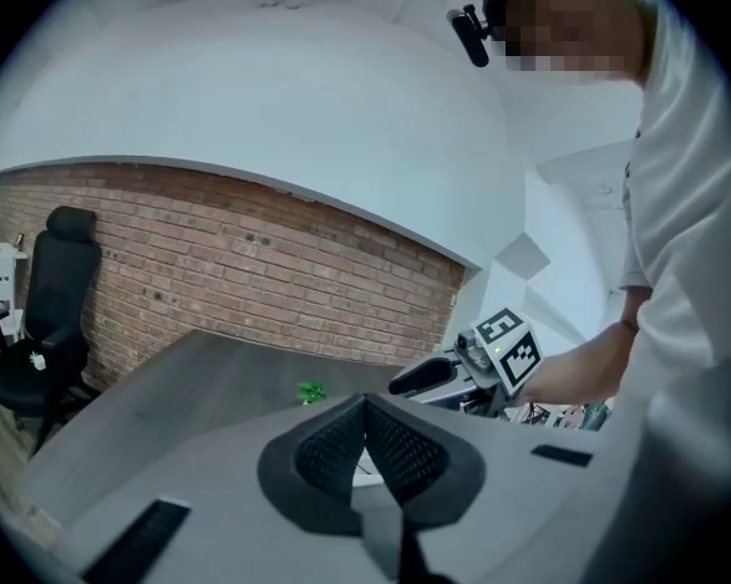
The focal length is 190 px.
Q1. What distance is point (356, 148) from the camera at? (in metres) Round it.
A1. 0.67 m

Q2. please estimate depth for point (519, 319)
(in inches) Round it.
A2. 7 in

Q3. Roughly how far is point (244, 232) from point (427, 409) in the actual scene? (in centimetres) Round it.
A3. 88 cm

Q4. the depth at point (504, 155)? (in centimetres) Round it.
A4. 89 cm

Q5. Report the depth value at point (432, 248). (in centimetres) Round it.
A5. 90 cm

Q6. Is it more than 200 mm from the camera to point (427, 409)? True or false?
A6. False

